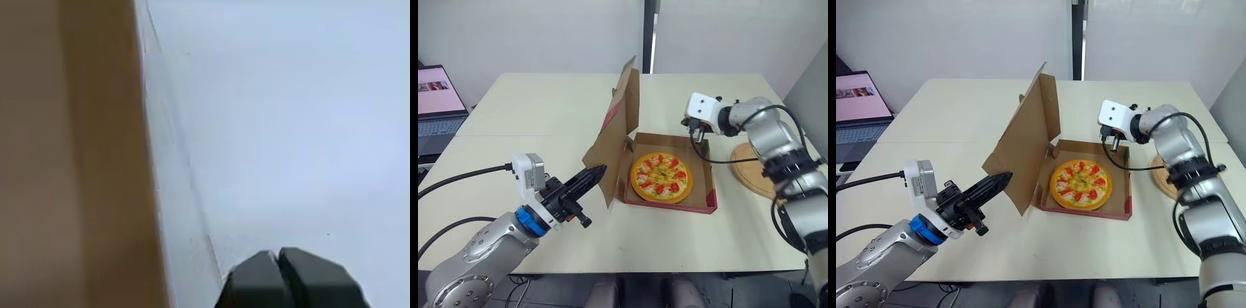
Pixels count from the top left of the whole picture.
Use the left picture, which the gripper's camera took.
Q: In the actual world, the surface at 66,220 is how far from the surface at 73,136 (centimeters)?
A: ~2.9 cm
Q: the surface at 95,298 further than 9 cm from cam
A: Yes
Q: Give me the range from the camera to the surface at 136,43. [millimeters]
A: About 186 mm.
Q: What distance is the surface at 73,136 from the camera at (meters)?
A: 0.197 m or so.
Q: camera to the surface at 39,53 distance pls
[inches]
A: Roughly 7.8 in from the viewpoint.
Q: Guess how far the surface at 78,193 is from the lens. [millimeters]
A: 191 mm.
